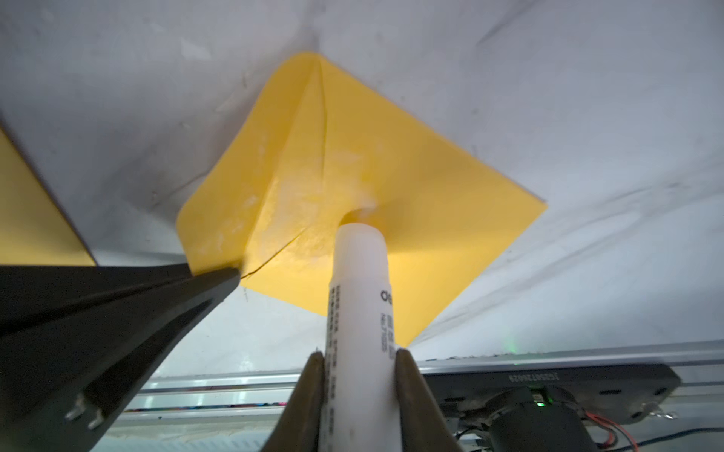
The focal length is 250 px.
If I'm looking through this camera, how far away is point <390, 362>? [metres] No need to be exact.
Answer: 0.08 m
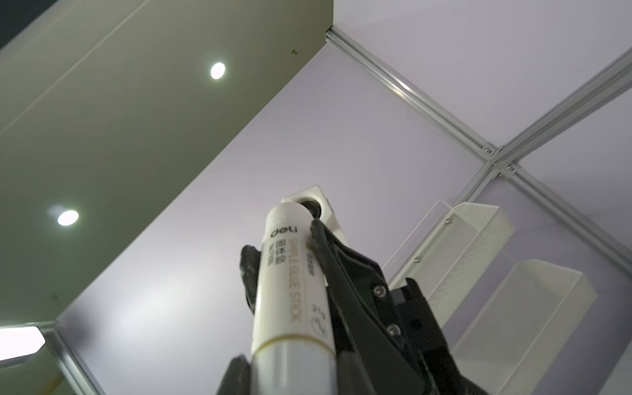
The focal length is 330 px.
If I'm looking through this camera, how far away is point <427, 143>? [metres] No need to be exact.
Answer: 0.88 m
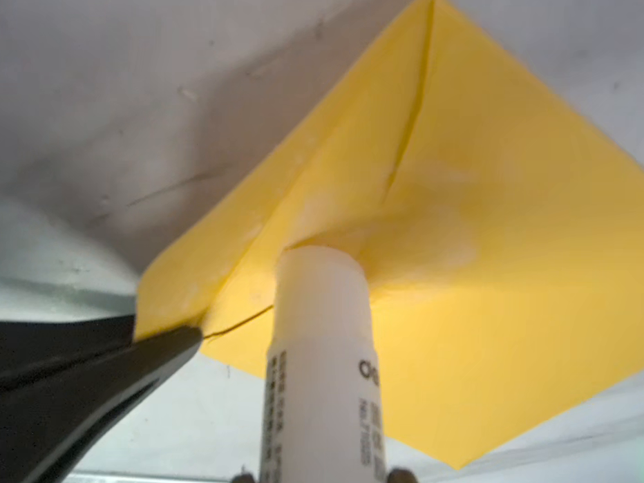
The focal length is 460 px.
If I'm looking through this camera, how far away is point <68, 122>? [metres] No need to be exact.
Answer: 0.10 m
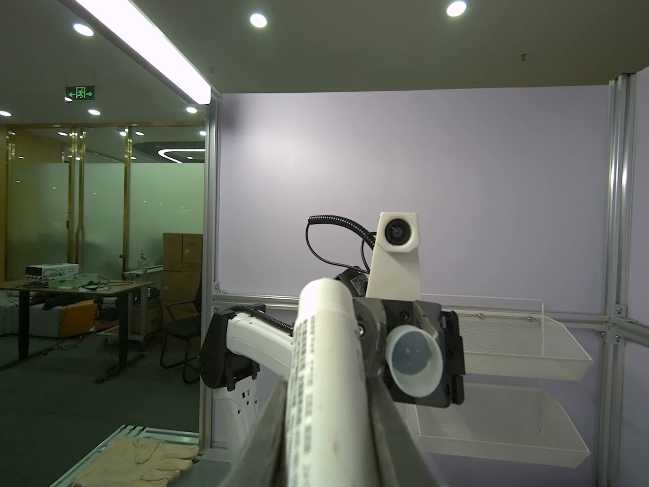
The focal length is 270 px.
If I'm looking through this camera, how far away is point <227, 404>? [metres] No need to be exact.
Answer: 0.46 m
